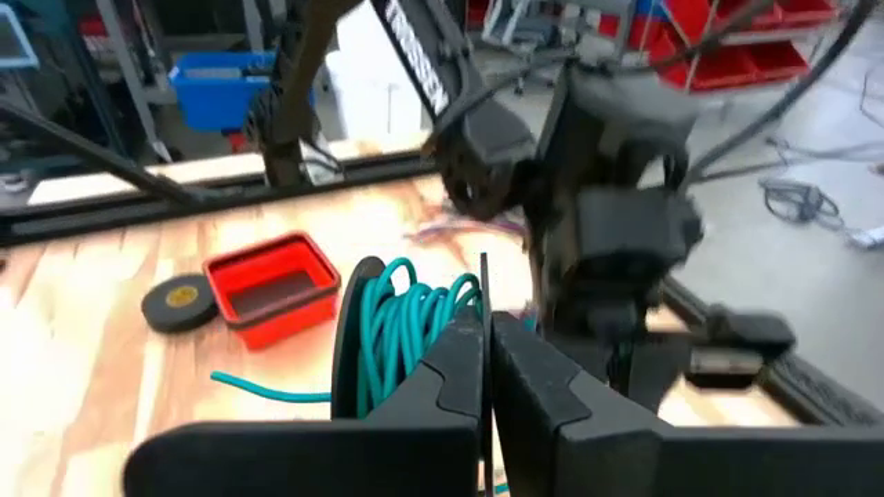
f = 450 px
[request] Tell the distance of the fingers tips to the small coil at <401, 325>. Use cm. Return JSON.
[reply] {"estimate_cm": 2.1}
